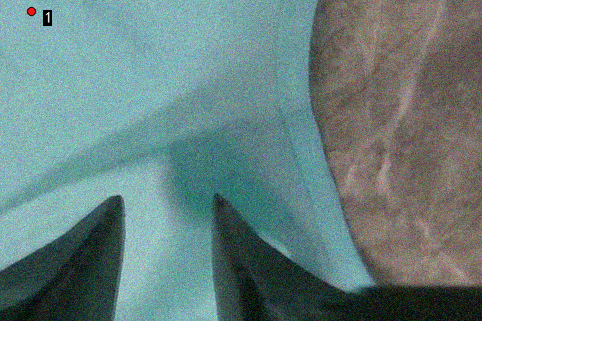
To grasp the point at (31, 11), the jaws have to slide left.
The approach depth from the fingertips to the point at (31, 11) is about one hundred thirty-six millimetres.
